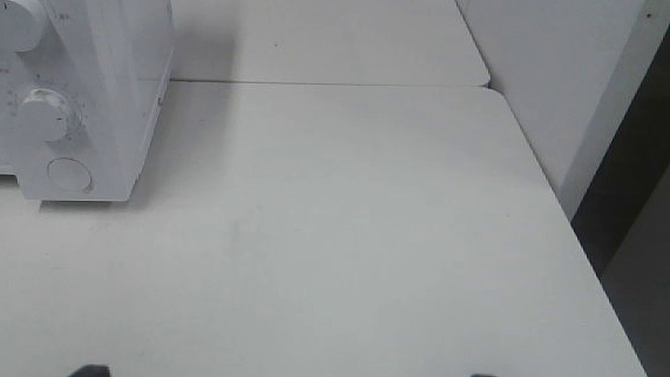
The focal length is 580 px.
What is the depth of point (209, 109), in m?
0.653
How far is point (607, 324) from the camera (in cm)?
45.4
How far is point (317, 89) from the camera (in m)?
0.688
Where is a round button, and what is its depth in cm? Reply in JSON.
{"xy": [17, 21], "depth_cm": 39.2}
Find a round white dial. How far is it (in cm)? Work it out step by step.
Location: (48, 118)
Edges: (28, 135), (65, 98)
Size in pixels = sqrt((65 - 28)^2 + (135 - 98)^2) = 52 px
Actual size ≈ 4.3 cm
Distance = focal length * actual size / size in pixels = 580 * 4.3 / 52 = 48.0 cm
